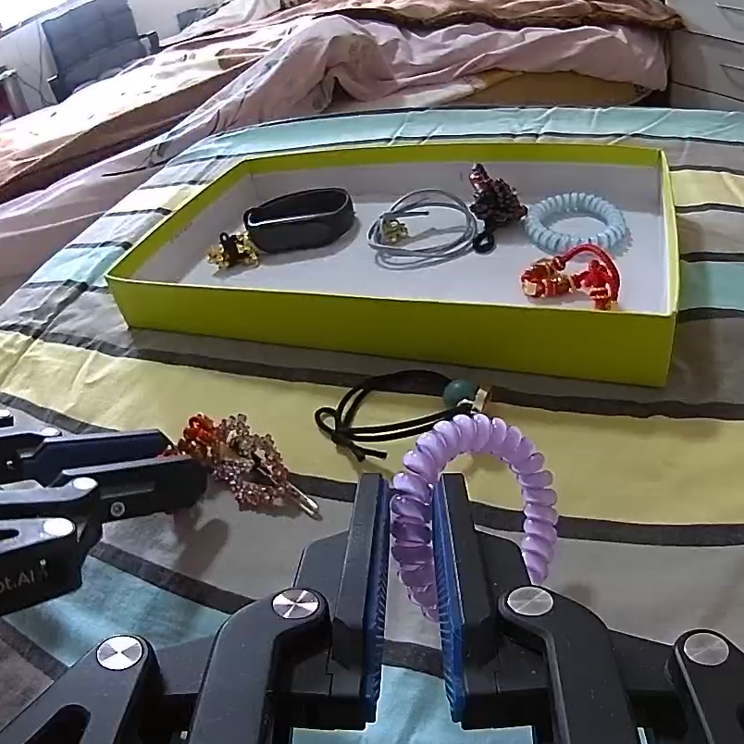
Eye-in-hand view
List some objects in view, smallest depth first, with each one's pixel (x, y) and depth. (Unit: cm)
1. green shallow box: [472, 310], 19.9 cm
2. black cord hair tie: [459, 395], 20.1 cm
3. red hair tie: [546, 278], 24.8 cm
4. light blue spiral hair tie: [613, 239], 26.0 cm
5. black wristband: [315, 217], 30.5 cm

